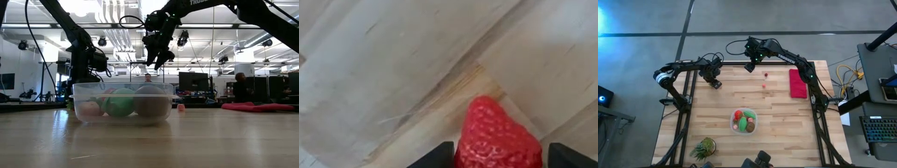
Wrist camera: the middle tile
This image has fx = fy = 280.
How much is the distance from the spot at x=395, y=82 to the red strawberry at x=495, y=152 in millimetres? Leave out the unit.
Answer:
61
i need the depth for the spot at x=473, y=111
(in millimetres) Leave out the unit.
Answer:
116
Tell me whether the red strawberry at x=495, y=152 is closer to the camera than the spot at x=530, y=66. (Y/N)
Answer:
Y.
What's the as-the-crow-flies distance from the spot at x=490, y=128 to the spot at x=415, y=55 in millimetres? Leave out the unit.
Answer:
49
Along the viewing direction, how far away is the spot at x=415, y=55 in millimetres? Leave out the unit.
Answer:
130
